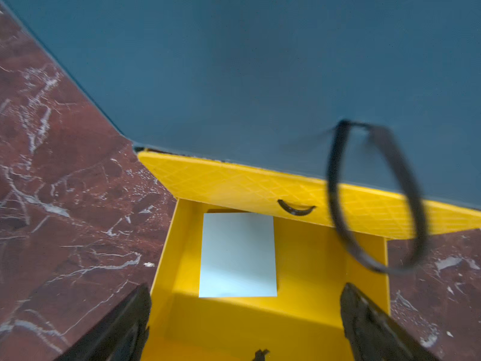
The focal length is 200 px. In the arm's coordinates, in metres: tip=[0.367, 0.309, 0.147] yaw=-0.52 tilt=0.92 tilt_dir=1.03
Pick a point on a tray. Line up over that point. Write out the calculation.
Tray: pixel (237, 255)
Where the gripper would land: (241, 289)
Error right in the picture ≈ -0.004 m
Error up in the picture ≈ 0.029 m
Picture right, in the arm's axes = (cos(yaw), sin(yaw)) = (cos(-0.52), sin(-0.52)) = (0.868, -0.497)
Picture up, in the arm's axes = (-sin(yaw), cos(yaw)) = (0.497, 0.868)
Move = error right · picture right + error up · picture up = -0.004 · (0.868, -0.497) + 0.029 · (0.497, 0.868) = (0.011, 0.027) m
New position = tip + move = (0.367, 0.309) + (0.011, 0.027) = (0.378, 0.336) m
Length of the move = √(0.011² + 0.027²) = 0.029 m
Lined up to begin with (within 0.02 m)? 0.029 ≥ 0.02, so no
